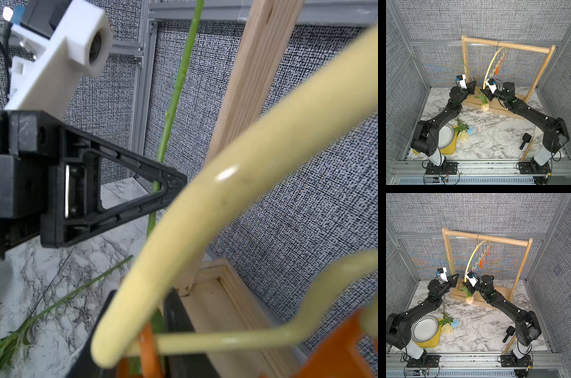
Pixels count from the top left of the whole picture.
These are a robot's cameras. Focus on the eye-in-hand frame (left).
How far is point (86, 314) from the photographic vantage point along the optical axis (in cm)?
37.3

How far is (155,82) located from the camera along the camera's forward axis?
25.80 inches

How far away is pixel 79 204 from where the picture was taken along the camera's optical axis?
0.384 feet

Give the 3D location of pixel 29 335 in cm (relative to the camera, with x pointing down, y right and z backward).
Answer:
(23.5, -27.0, -31.5)

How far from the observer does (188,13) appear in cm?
47.6

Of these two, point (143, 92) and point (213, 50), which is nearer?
point (213, 50)

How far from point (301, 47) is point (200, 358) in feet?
1.43

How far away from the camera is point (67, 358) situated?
314mm

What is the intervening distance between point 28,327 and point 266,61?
50.8cm

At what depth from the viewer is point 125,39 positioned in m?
0.56

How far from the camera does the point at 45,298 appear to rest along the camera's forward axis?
36.8 centimetres

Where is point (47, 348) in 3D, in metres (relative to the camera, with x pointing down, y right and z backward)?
(0.248, -0.233, -0.312)

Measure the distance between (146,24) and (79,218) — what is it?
2.076 ft

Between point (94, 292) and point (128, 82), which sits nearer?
point (94, 292)

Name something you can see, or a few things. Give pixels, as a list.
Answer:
- clothes hanger (226, 183)

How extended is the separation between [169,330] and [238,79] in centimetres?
23.3

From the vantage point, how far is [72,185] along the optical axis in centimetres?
11.3

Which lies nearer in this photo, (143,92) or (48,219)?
(48,219)
